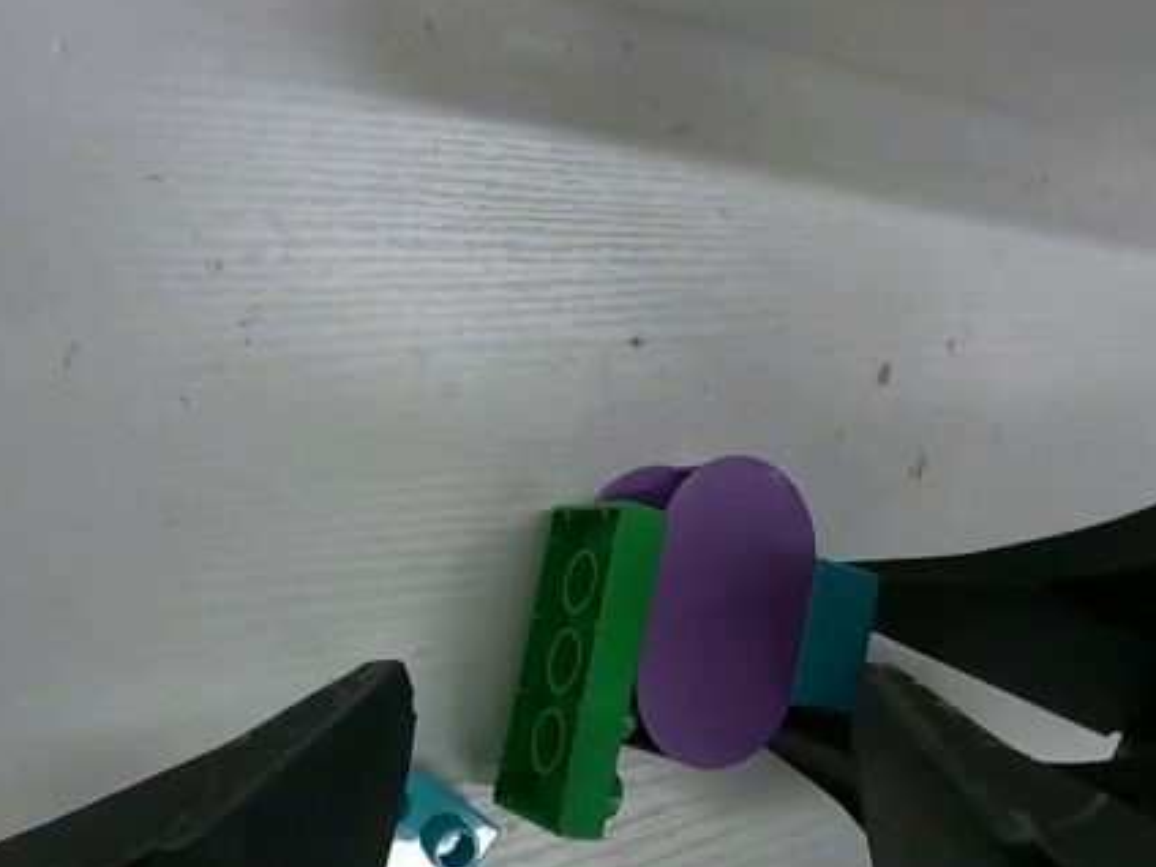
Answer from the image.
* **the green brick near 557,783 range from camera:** 19.9 cm.
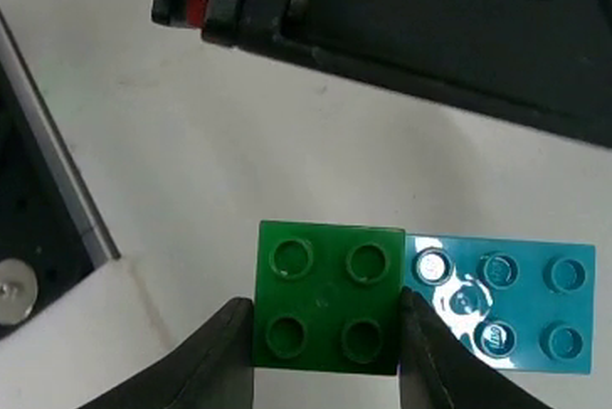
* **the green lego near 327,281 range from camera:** 14.0 cm.
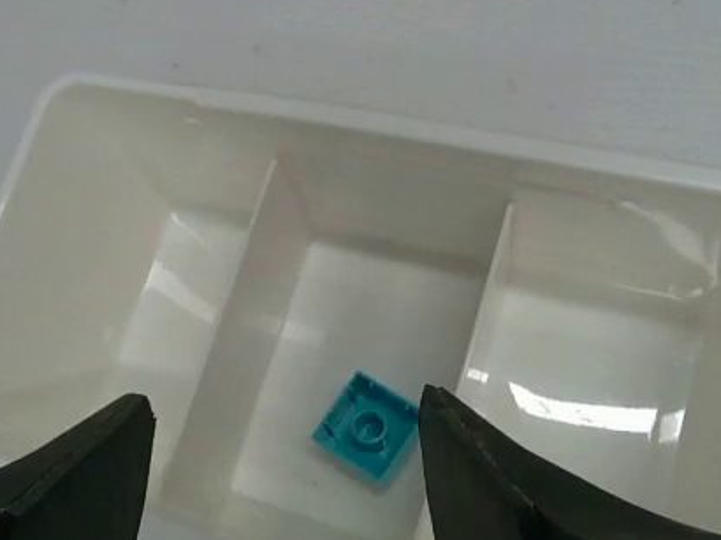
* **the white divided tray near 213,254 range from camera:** 32.7 cm.
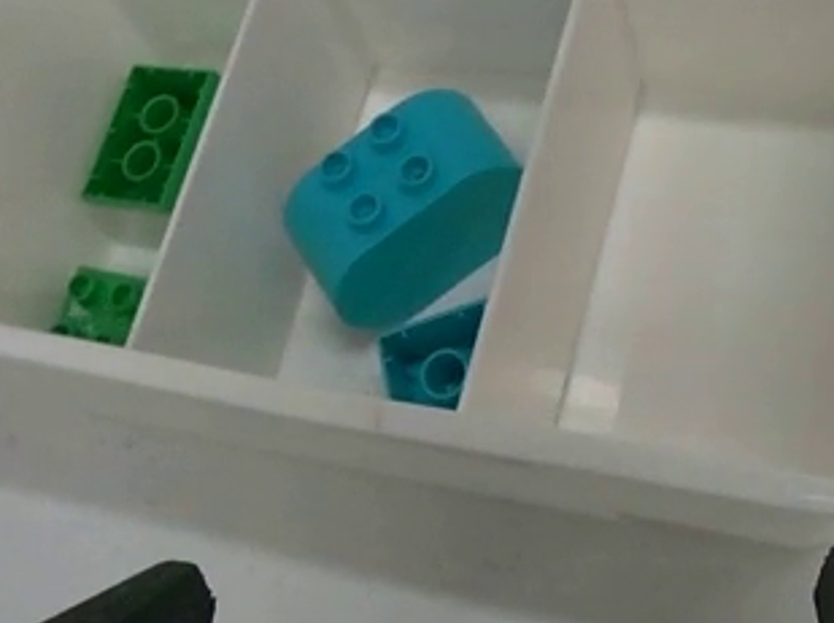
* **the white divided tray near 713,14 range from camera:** 26.5 cm.
